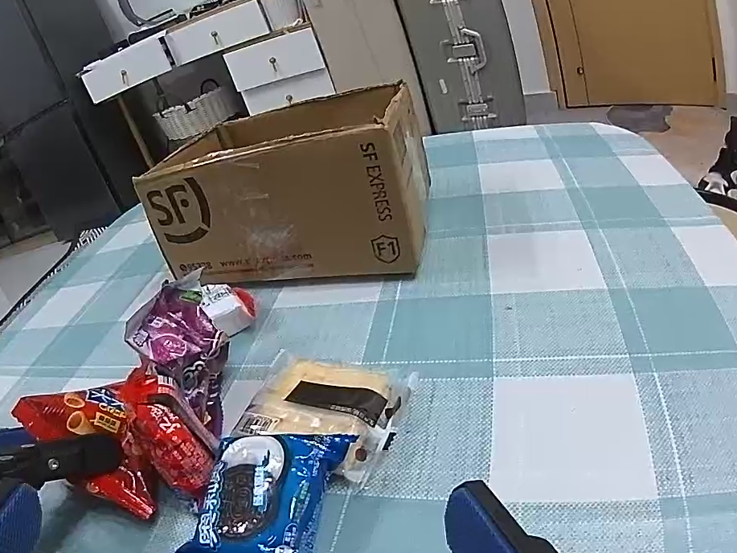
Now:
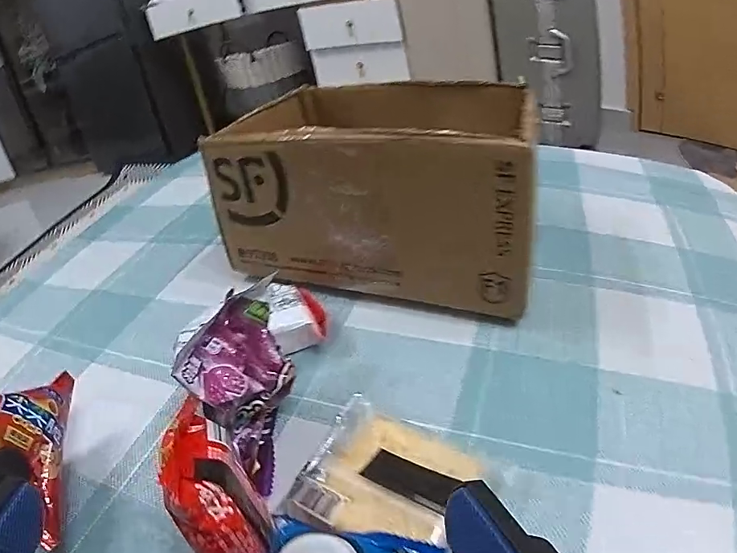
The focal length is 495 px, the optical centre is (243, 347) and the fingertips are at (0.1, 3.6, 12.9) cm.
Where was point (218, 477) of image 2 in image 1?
[166, 404]
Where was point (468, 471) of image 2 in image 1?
[377, 383]
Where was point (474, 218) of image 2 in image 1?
[355, 195]
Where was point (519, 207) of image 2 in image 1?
[388, 177]
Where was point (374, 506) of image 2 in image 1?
[299, 420]
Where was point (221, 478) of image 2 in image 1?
[169, 405]
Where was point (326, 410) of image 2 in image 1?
[261, 370]
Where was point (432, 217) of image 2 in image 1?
[322, 202]
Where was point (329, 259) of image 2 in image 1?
[252, 257]
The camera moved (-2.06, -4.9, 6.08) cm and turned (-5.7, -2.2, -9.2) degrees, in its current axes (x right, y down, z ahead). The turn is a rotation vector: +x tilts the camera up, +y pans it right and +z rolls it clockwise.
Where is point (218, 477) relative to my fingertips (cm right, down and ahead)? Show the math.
Same point in image 1: (166, 404)
Lens distortion: small
Corrected for the turn = (166, 404) rotated by (5.7, 2.2, 9.2) degrees = (182, 343)
Parallax in y = 343 − 477 = -134 px
Pixels from centre = 343 − 347 = -4 px
Depth = (focal length × move down − pixels from centre × move ahead) / parallax = (495 × (-4.9) − (-4) × 6.08) / (-134) = (-2425.5 − (-24.32)) / (-134) = -2401.18 / (-134) = 17.9 cm
Right of the camera = (x − centre x) × depth / focal length = (218 − 243) × 17.9 / 495 = -0.9 cm
Down from the camera = (y − centre y) × depth / focal length = (477 − 347) × 17.9 / 495 = 4.7 cm
Offset = (right, down, depth) − fingertips = (-0.9, 4.7, 17.9) − (0.1, 3.6, 12.9) = (-1.0, 1.1, 5.0) cm
Between the fingers? no
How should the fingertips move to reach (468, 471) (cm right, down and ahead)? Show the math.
Same point in image 1: (377, 383)
Lens distortion: too large to triangulate
Depth by eye ≈ 19.5 cm
Right of the camera ≈ 9.8 cm
Down from the camera ≈ 5.4 cm
Offset = (right, down, depth) − fingertips = (9.8, 5.4, 19.5) − (0.1, 3.6, 12.9) = (9.7, 1.8, 6.6) cm
Between the fingers? no
